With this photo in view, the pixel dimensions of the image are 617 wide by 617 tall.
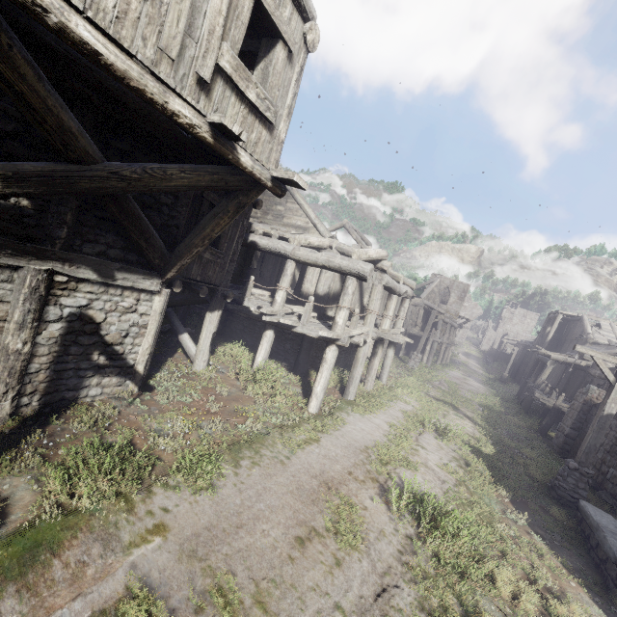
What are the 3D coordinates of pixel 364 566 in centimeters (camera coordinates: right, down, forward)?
(86, 392, 469)

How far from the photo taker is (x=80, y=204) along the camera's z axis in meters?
5.32

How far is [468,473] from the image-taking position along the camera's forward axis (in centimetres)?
862

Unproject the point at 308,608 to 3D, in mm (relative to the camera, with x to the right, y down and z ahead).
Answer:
(6, 3761, 3863)

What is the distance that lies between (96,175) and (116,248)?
2.02 m

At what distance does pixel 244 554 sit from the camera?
4254mm

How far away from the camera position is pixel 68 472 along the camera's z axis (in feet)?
15.0

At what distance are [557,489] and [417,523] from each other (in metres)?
6.87

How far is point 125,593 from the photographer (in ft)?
11.2

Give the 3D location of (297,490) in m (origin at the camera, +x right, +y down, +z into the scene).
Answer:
(-0.21, 3.41, 5.79)

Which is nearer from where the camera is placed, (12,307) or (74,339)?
(12,307)

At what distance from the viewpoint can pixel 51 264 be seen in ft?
17.0

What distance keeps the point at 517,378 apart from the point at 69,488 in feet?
166

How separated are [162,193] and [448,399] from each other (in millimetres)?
16469

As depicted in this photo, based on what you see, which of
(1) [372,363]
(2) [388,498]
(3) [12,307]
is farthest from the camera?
(1) [372,363]

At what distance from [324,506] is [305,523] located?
629 mm

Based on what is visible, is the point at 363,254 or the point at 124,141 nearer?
the point at 124,141

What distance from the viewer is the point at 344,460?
7.15 metres

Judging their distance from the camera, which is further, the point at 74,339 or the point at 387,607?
the point at 74,339

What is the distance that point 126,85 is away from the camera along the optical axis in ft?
11.4

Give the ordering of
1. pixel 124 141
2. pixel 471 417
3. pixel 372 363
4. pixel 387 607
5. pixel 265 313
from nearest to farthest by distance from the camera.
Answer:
pixel 387 607, pixel 124 141, pixel 265 313, pixel 372 363, pixel 471 417

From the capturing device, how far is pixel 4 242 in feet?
15.1

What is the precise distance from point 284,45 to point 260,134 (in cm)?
147
